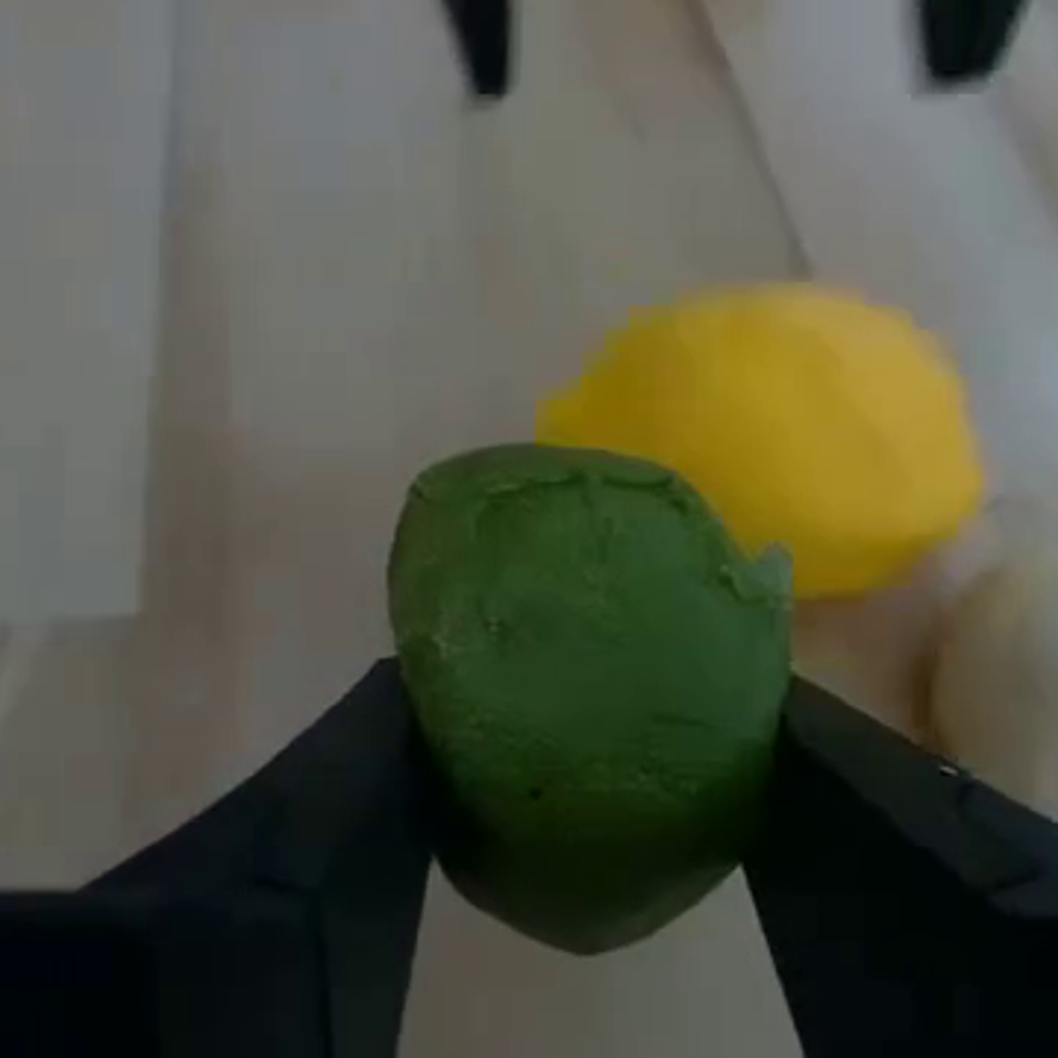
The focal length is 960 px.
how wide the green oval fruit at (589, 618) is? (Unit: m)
0.034
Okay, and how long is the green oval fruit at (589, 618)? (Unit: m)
0.050
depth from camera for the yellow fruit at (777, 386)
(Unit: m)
0.135
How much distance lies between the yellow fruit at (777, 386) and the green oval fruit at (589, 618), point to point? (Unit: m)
0.063
